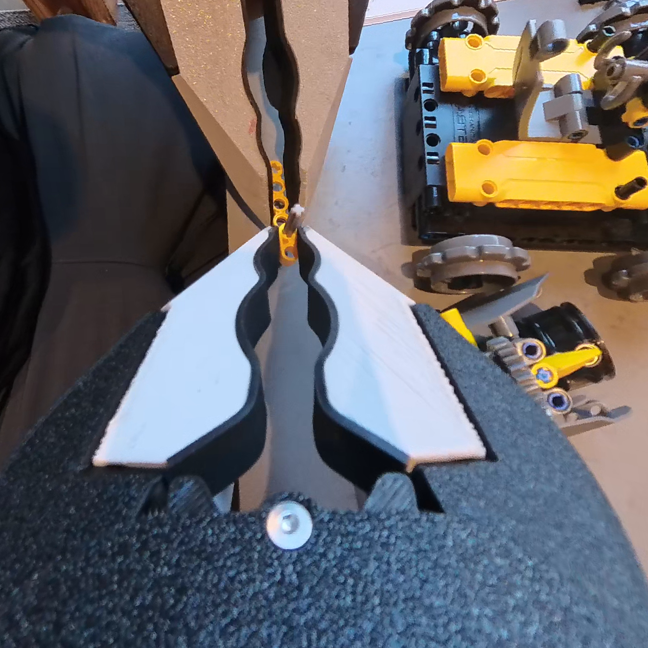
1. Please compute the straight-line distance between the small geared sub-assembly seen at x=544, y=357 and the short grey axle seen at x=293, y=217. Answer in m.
~0.095 m
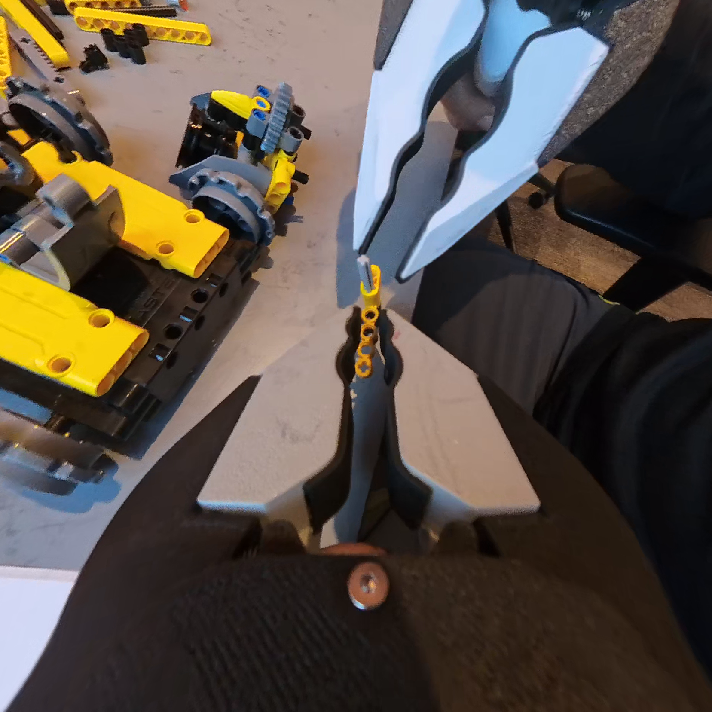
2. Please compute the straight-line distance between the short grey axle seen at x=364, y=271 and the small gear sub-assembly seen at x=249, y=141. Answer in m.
~0.086 m
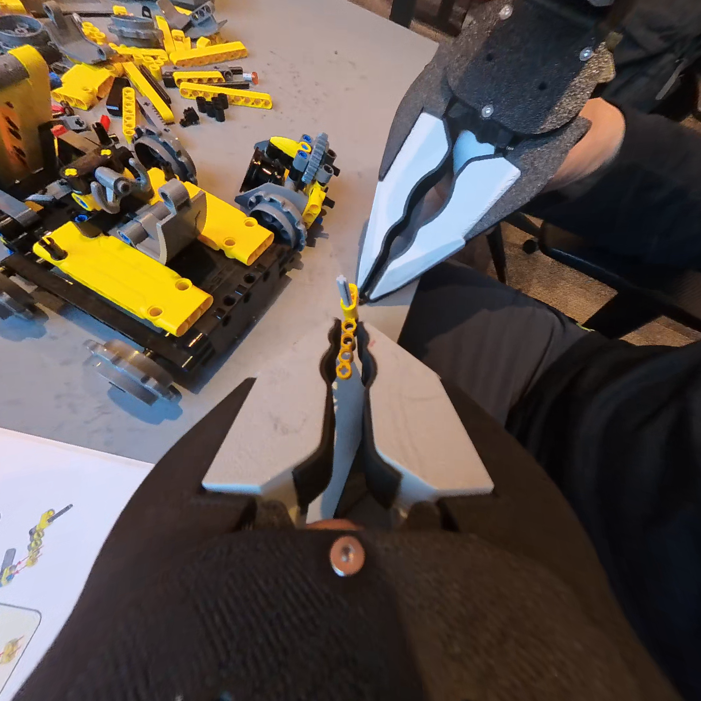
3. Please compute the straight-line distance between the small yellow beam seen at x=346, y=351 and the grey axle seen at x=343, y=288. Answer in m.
~0.029 m
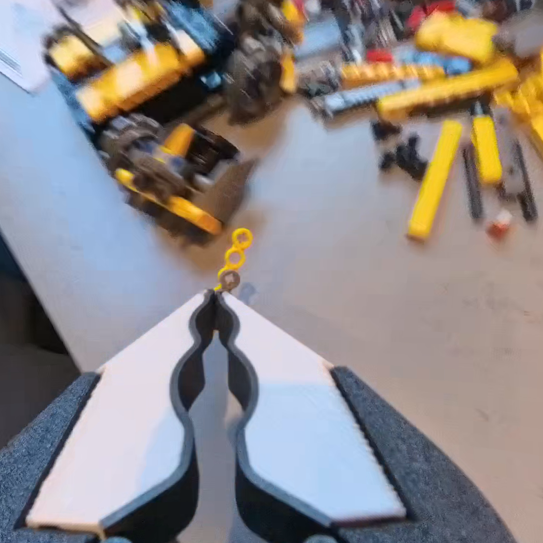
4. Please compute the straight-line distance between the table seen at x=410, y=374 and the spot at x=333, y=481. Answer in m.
~0.124 m
